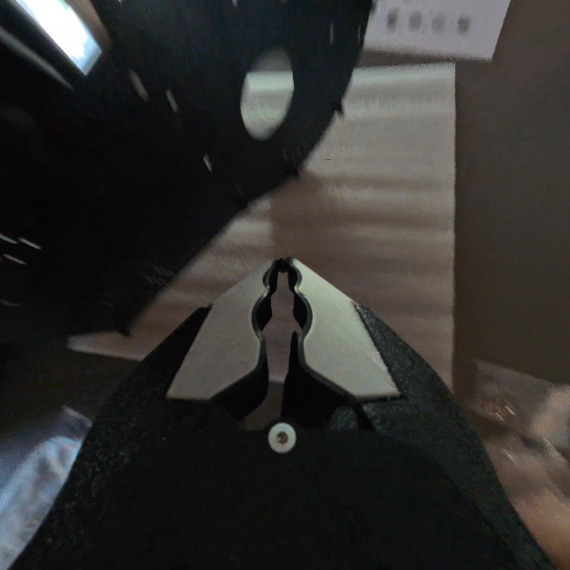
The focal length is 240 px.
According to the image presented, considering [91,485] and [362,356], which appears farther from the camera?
[362,356]

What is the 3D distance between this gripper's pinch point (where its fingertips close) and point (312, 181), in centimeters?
9.6

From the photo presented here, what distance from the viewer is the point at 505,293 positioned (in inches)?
6.74

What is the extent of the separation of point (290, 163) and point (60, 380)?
276mm

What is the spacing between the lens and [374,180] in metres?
0.20

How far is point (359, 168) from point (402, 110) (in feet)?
0.21

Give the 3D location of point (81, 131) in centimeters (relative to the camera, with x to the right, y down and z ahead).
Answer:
(-7.6, -5.7, 8.9)

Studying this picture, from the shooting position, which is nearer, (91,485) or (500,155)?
(91,485)

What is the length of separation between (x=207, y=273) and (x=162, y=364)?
14.3cm

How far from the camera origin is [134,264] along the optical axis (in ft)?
0.52

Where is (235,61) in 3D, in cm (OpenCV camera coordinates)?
(-2.2, -10.1, 10.8)

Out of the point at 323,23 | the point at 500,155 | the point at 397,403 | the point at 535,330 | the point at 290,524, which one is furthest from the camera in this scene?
the point at 500,155

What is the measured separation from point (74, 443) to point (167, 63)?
0.27 m

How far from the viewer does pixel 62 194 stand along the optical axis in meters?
0.10

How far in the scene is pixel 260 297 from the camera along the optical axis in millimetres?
100

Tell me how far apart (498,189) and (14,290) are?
0.31 m

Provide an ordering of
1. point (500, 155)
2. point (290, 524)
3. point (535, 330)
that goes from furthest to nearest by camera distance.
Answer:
point (500, 155)
point (535, 330)
point (290, 524)

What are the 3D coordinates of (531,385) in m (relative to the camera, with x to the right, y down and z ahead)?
(0.164, 0.067, 0.158)

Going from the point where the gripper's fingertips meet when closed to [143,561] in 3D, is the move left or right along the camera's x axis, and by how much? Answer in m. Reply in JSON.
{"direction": "left", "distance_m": 0.021}

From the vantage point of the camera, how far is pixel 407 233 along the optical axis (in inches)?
7.39

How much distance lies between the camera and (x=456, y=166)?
0.19m

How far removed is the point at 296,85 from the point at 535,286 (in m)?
0.21

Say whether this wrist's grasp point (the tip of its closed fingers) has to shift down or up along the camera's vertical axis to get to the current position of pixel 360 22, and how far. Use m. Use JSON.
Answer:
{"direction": "up", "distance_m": 0.140}

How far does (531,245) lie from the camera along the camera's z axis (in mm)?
174

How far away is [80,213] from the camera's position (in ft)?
0.36

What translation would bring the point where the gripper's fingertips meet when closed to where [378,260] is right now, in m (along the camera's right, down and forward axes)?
(0.074, -0.004, 0.035)

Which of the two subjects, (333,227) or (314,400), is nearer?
(314,400)
